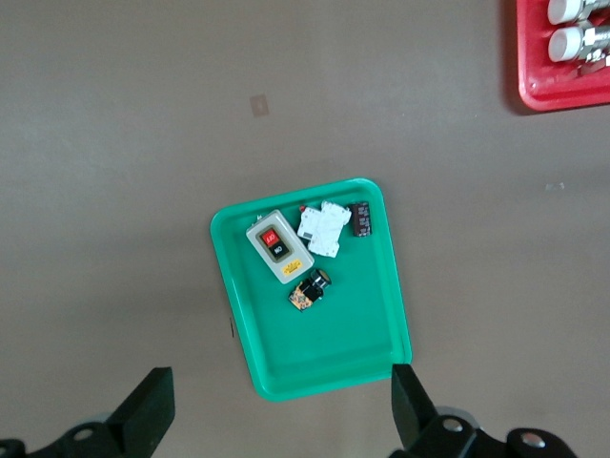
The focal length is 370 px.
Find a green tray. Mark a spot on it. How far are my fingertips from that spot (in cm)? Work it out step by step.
Where the fingertips would meet: at (284, 372), depth ≈ 16.4 cm
Green tray: at (346, 341), depth ≈ 62.2 cm
Ahead = object depth - fingertip depth = 62.2 - 16.4 = 45.8 cm
Right of the fingertips ≈ 7.5 cm
Down from the fingertips ≈ 12.0 cm
Straight-line distance = √(ahead² + right² + down²) = √(45.8² + 7.5² + 12.0²) = 47.9 cm
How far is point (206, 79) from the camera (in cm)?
54.3
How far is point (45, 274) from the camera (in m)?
0.596
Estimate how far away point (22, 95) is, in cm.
54.3
